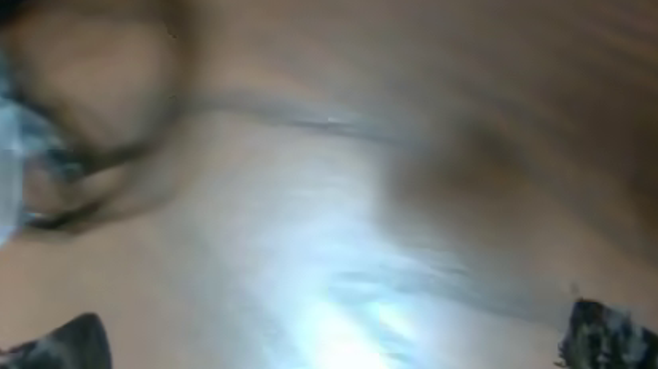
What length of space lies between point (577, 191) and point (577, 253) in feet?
0.05

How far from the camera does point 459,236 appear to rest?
5.55 inches

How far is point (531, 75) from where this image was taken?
0.13 m

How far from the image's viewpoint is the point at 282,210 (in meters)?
0.16

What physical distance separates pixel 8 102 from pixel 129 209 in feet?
0.25

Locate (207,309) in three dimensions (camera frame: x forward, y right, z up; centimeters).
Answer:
(17.8, -4.2, -4.3)

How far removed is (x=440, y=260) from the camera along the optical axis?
144 millimetres

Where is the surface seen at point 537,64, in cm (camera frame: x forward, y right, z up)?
(12.8, 5.2, 3.0)

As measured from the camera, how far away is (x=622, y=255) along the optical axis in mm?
126

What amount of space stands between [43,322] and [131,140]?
9.4 centimetres

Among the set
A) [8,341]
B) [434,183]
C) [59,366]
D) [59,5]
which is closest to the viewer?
[59,366]

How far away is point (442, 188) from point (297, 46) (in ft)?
0.20

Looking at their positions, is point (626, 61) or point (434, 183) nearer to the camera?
point (626, 61)

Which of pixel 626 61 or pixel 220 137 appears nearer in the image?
pixel 626 61

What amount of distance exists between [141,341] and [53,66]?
11.0 cm

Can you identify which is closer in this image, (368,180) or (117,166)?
(368,180)

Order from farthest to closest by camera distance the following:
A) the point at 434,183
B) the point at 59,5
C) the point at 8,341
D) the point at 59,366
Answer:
the point at 8,341
the point at 59,5
the point at 434,183
the point at 59,366

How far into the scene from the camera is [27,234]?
0.698 feet

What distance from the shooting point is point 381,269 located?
151mm

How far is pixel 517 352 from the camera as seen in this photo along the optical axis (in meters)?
0.14

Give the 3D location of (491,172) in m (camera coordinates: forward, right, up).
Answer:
(0.136, 0.043, 0.003)

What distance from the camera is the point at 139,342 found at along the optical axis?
0.634ft

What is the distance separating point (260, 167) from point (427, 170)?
0.05 metres
